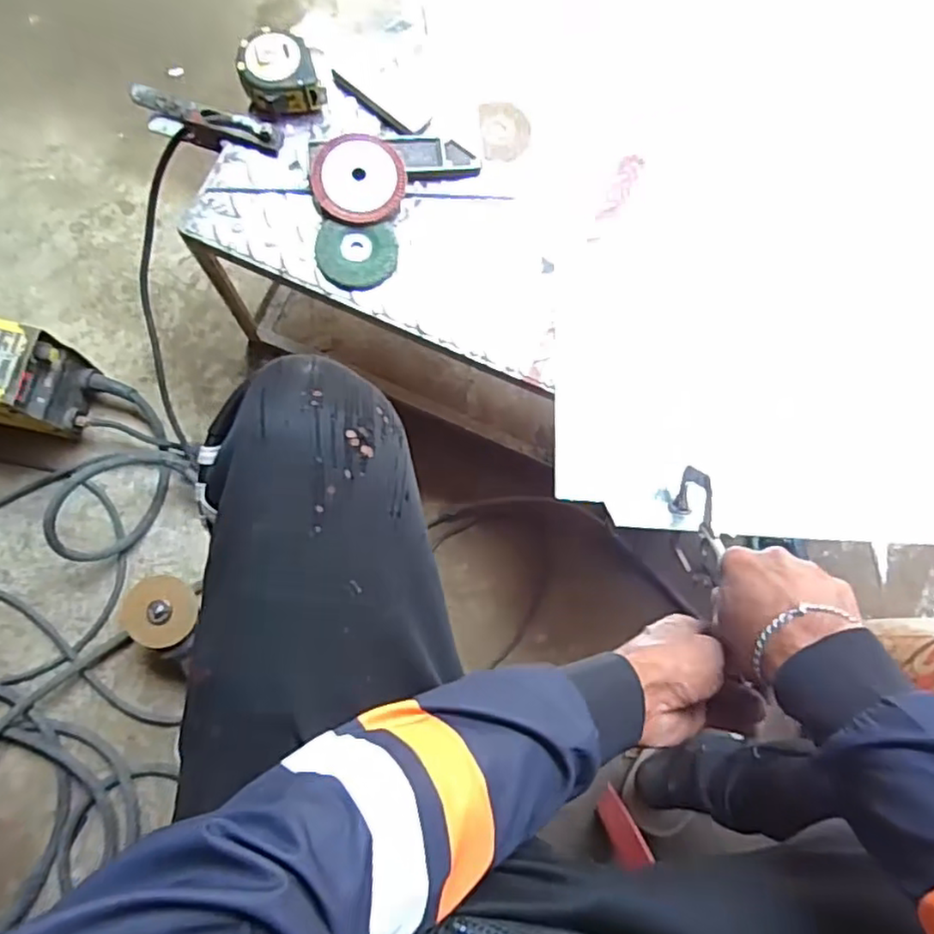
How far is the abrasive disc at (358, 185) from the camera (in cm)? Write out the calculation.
Edges: (308, 179), (407, 179)
Real size ≈ 10.3 cm
Apparent size = 407 - 308 = 99 px
Focal length ≈ 650 px
Distance from the camera = focal length * real size / apparent size = 650 * 10.3 / 99 = 67.6 cm
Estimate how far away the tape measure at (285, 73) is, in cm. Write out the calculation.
Edges: (237, 73), (316, 73)
Real size ≈ 8.3 cm
Apparent size = 316 - 237 = 79 px
Distance from the camera = focal length * real size / apparent size = 650 * 8.3 / 79 = 68.3 cm
